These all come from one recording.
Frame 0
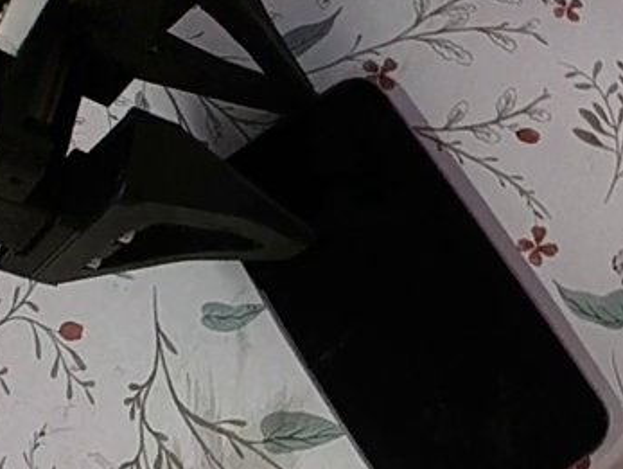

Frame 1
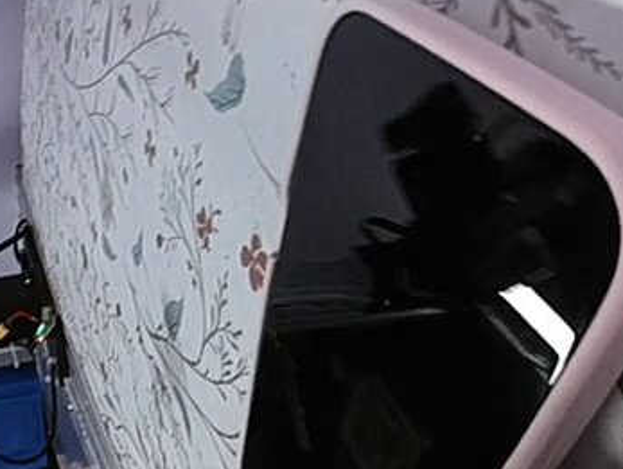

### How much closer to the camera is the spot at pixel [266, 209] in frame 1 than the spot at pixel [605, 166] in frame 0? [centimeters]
2.9 cm

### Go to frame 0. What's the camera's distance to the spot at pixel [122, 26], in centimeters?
13.3 cm

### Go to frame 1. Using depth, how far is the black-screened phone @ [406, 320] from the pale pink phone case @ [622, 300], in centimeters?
3.9 cm

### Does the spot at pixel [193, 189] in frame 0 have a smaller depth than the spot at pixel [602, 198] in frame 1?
no

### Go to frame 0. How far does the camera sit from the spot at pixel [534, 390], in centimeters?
17.2 cm

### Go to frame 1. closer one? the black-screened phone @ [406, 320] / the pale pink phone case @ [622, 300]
the pale pink phone case

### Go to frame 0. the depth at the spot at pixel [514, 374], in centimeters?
17.5 cm

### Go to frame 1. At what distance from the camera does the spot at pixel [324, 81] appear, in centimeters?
10.4 cm

